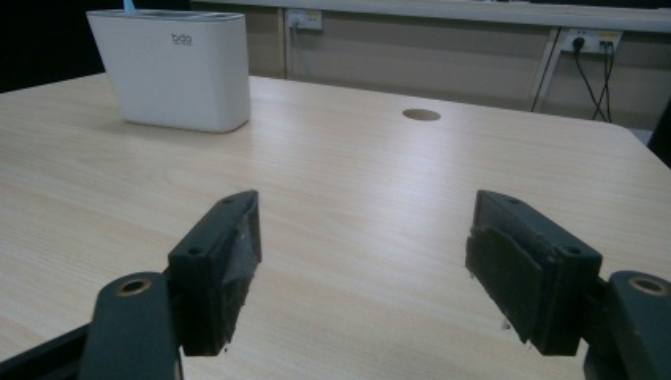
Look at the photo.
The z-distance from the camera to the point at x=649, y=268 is 21.6 centimetres.
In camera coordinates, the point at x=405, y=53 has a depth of 153.8 centimetres.
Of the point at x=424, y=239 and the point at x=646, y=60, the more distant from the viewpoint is the point at x=646, y=60.
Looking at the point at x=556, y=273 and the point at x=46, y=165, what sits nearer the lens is the point at x=556, y=273.
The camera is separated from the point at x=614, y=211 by 26.9 centimetres.
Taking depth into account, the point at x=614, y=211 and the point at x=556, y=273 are 26.8 centimetres apart.
